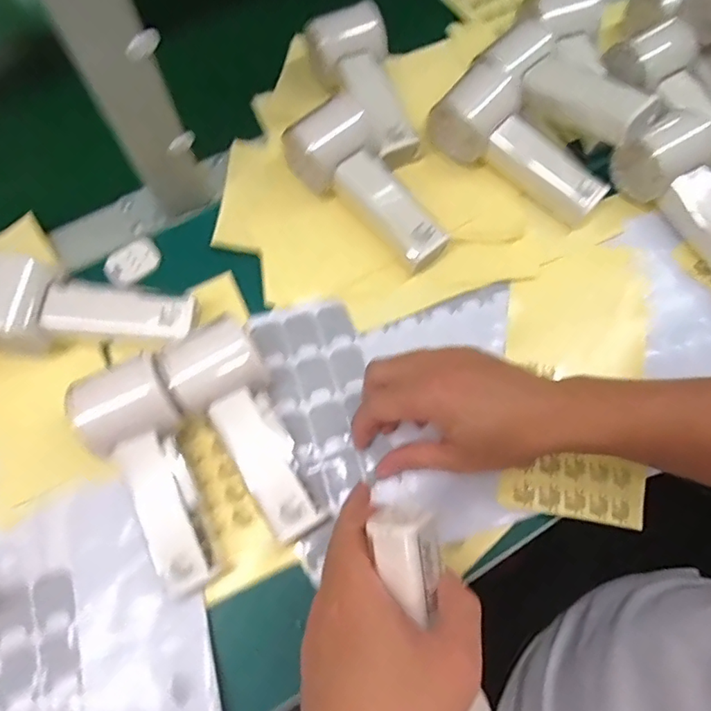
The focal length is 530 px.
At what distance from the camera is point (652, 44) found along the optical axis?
48.2 cm

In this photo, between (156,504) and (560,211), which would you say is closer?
(156,504)

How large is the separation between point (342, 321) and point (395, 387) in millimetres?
90

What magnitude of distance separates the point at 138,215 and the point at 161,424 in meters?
0.194

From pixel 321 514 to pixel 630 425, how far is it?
0.195 meters

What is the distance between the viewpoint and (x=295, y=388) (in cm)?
38.8

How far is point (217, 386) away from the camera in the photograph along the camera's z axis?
34.5 cm

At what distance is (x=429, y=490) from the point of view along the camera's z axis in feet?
1.197

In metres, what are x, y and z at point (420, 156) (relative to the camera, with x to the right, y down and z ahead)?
(0.056, -0.171, 0.455)

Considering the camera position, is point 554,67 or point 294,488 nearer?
point 294,488

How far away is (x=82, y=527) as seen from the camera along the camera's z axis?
35.6 cm

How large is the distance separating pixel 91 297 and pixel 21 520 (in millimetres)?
157

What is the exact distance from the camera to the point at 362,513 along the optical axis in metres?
0.318

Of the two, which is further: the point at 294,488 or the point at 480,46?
the point at 480,46

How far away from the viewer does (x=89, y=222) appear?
436 millimetres

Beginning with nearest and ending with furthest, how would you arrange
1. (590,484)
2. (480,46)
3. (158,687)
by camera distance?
1. (158,687)
2. (590,484)
3. (480,46)

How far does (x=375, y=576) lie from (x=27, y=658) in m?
0.235

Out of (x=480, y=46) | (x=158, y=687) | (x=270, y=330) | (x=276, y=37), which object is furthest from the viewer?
(x=276, y=37)

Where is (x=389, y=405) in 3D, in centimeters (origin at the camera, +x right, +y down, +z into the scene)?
(2.2, 3.2, 34.0)

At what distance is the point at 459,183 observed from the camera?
442 mm

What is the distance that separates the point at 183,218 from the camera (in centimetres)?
43.4

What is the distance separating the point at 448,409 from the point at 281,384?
13.1 centimetres

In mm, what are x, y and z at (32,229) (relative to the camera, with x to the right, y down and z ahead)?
(-251, -98, 412)
